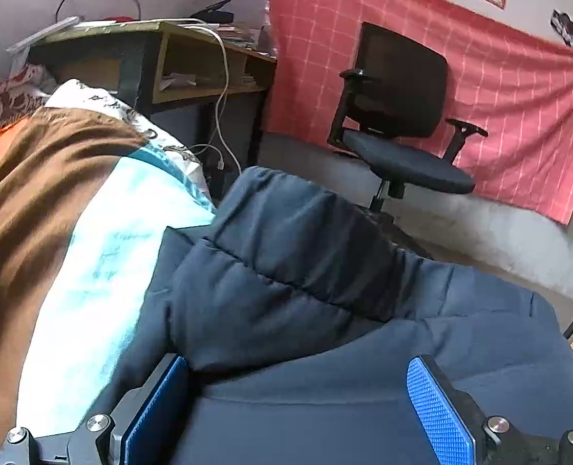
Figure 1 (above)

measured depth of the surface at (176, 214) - 0.214 metres
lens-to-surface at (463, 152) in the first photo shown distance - 1.371 metres
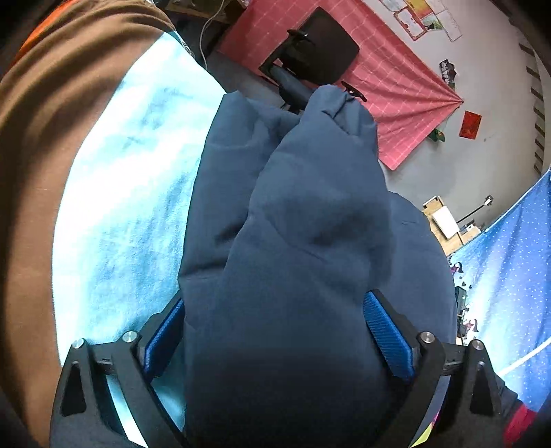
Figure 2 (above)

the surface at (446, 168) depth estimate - 1.716 metres
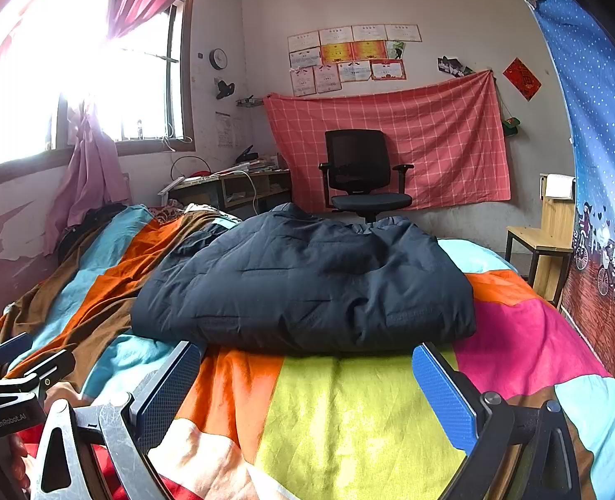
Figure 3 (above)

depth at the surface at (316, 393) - 0.245 metres
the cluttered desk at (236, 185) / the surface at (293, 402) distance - 1.151 metres
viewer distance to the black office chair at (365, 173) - 1.740 metres
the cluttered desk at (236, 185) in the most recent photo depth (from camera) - 1.225 metres
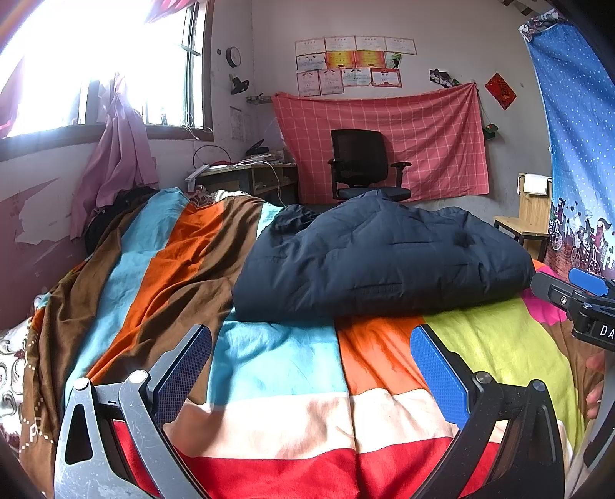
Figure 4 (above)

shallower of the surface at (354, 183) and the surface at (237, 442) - the surface at (237, 442)
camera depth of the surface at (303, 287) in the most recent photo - 0.336 metres
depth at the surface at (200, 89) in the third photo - 1.384 metres
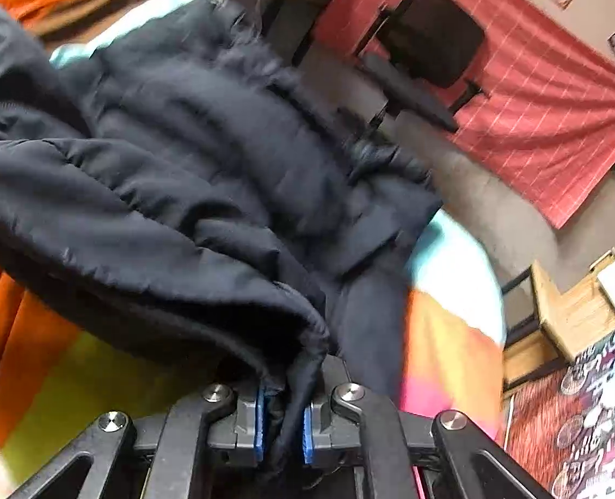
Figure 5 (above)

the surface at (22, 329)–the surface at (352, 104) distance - 1.934 metres
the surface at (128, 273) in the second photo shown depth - 0.090 metres
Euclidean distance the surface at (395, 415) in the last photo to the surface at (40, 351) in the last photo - 0.221 metres
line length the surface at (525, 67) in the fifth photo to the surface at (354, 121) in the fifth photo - 0.998 metres
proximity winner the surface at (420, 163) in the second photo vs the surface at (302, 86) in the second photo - the surface at (302, 86) in the second photo
